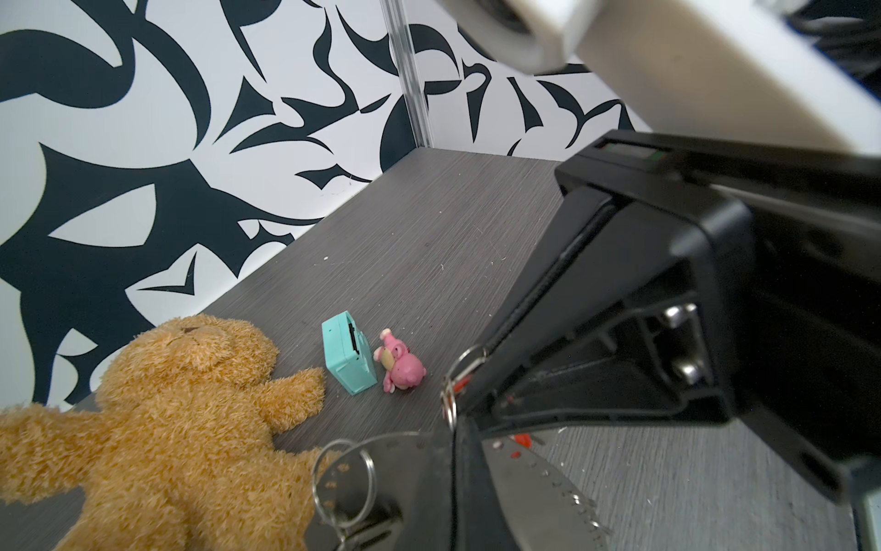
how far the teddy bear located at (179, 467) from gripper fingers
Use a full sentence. Right now, the teddy bear located at (179, 467) is 10.0 inches from the gripper tips.
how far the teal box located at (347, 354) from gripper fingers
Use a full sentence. Right now, the teal box is 9.0 inches from the gripper tips.
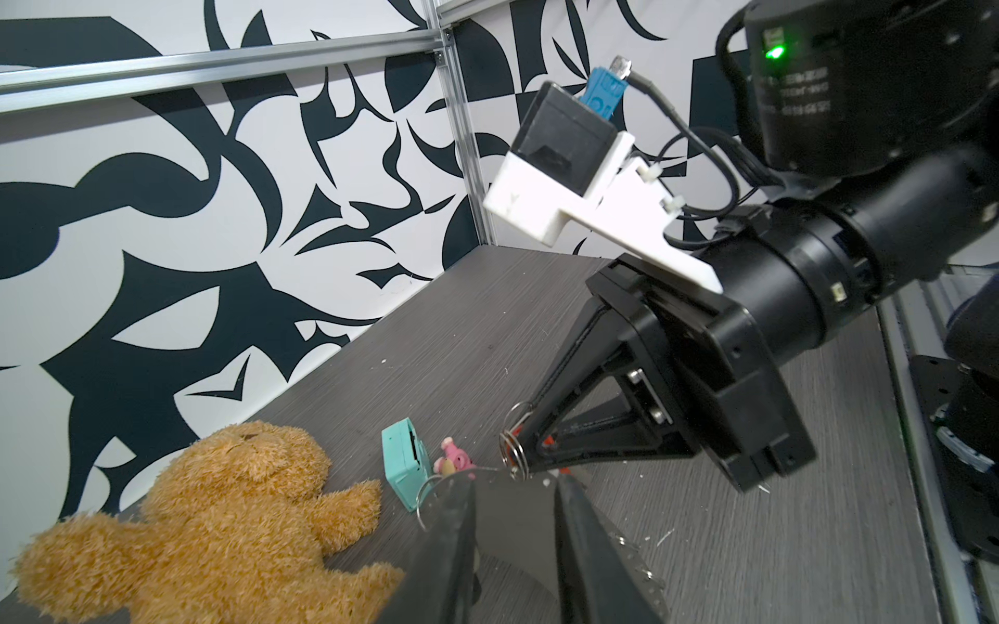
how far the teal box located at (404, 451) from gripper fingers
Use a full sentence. Right now, the teal box is 11.0 inches from the gripper tips.
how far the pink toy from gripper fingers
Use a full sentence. Right now, the pink toy is 11.0 inches from the gripper tips.
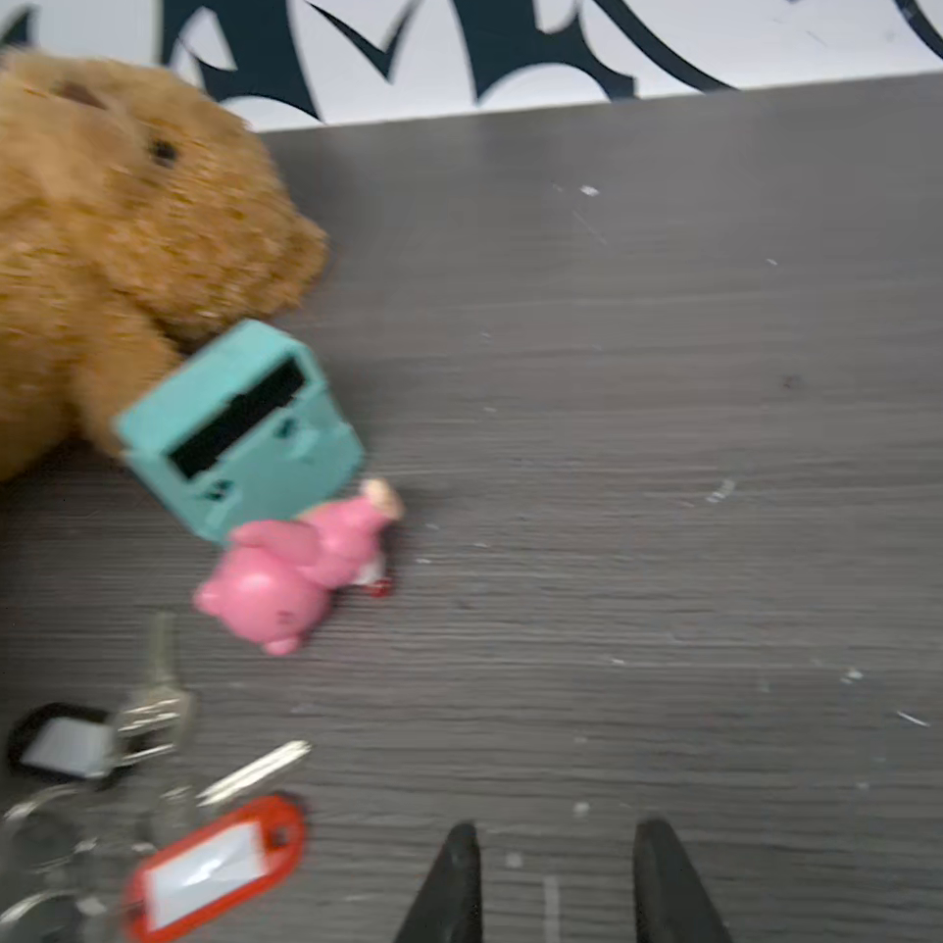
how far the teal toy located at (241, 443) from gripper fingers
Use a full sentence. Right now, the teal toy located at (241, 443) is 7.1 inches from the gripper tips.
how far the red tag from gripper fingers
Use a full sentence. Right now, the red tag is 5.3 inches from the gripper tips.
